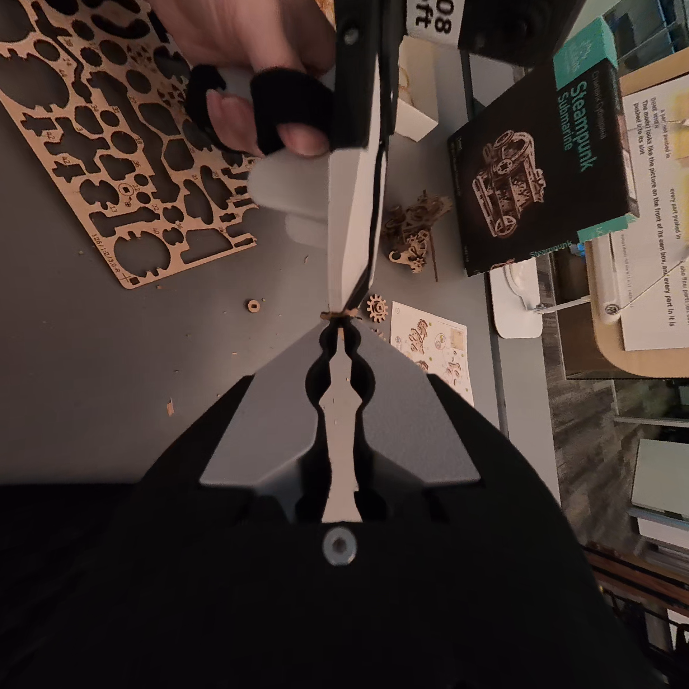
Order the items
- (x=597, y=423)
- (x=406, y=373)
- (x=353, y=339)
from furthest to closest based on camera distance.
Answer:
(x=597, y=423) → (x=353, y=339) → (x=406, y=373)

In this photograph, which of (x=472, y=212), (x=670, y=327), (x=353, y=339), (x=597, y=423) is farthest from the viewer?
(x=597, y=423)

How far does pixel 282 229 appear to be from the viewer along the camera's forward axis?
0.831 feet

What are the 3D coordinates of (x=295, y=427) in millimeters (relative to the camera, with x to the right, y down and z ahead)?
(-13, 22, 77)

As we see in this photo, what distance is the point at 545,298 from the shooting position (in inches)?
88.65

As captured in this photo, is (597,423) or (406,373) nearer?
(406,373)

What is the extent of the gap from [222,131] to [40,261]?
5.01 inches

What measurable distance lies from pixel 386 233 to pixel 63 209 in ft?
0.83

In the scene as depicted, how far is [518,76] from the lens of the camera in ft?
2.07

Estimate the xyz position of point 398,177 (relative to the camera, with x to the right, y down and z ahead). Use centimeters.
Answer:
(6.5, -20.0, 34.6)

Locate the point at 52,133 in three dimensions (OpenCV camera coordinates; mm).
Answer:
(-163, -118, 162)

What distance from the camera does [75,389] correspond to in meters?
0.17

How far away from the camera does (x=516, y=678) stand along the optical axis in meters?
0.04

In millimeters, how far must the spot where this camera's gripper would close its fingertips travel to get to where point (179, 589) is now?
122

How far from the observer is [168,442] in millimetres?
192

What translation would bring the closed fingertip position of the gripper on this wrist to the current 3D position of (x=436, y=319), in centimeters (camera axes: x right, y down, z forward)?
(11.8, -1.8, 21.2)

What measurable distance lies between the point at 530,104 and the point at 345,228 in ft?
1.20

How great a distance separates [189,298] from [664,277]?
46.3 centimetres

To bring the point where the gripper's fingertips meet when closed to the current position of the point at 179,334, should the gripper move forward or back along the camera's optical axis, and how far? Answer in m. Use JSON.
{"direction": "forward", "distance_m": 0.048}

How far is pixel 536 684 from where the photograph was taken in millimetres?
37

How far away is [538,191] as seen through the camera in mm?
324

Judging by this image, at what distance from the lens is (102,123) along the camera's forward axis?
0.17 m

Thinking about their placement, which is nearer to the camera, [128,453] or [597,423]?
[128,453]

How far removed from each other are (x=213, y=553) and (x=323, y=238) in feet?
0.53

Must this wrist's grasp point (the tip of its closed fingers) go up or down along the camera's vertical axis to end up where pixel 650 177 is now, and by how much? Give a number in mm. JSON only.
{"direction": "up", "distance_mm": 168}

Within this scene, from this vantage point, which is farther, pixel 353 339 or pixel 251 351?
pixel 251 351

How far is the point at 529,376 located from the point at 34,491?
1.924 ft
